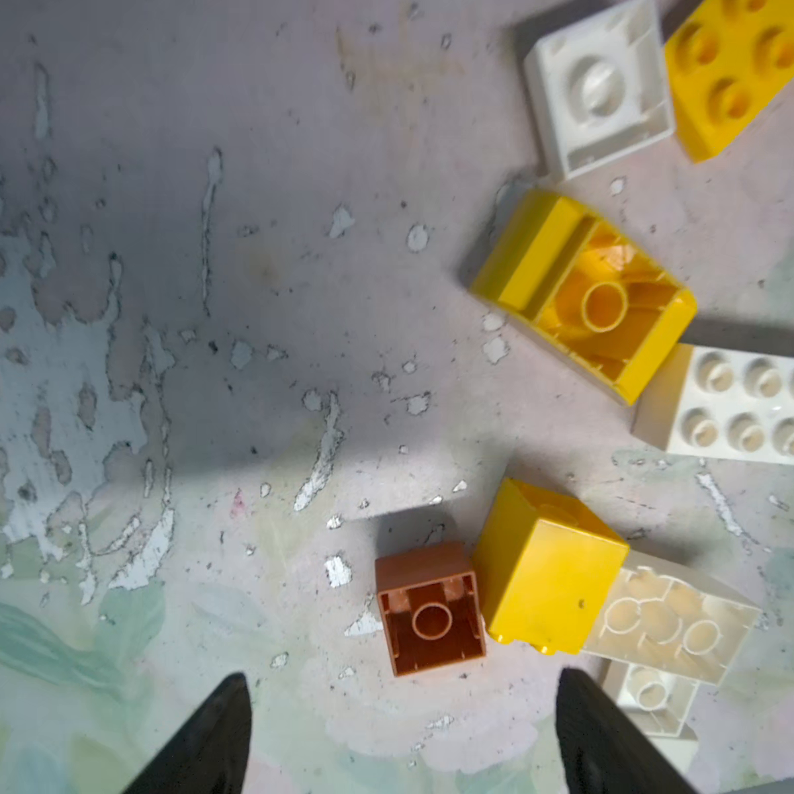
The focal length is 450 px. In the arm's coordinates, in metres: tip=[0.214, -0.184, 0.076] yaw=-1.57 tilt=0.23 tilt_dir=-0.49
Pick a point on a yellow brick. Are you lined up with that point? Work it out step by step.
Yellow brick: pixel (546, 568)
Spot straight below the gripper: (379, 529)
Gap right in the image ~ 0.048 m
Gap up in the image ~ 0.000 m
Image right, in the arm's axes = (cos(yaw), sin(yaw)) = (cos(-1.57), sin(-1.57)) = (0.001, -1.000)
Image up, in the arm's axes = (-sin(yaw), cos(yaw)) = (1.000, 0.001)
Move = gap right * image right + gap up * image up = 0.048 * (0.001, -1.000) + 0.000 * (1.000, 0.001) = (0.000, -0.048) m
New position = tip + move = (0.214, -0.184) + (0.000, -0.048) = (0.214, -0.232) m
Distance to move = sqrt(0.000**2 + (-0.048)**2) = 0.048 m
Lined up (within 0.02 m)? 0.048 >= 0.02, so no
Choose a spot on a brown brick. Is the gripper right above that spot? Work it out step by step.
Brown brick: pixel (429, 609)
Spot straight below the gripper: (379, 529)
Gap right in the image ~ 0.016 m
Gap up in the image ~ -0.022 m
Image right, in the arm's axes = (cos(yaw), sin(yaw)) = (cos(-1.57), sin(-1.57)) = (0.001, -1.000)
Image up, in the arm's axes = (-sin(yaw), cos(yaw)) = (1.000, 0.001)
Move = gap right * image right + gap up * image up = 0.016 * (0.001, -1.000) + (-0.022) * (1.000, 0.001) = (-0.022, -0.016) m
New position = tip + move = (0.214, -0.184) + (-0.022, -0.016) = (0.192, -0.200) m
Distance to move = sqrt((-0.022)**2 + (-0.016)**2) = 0.027 m
Lined up (within 0.02 m)? 0.027 >= 0.02, so no
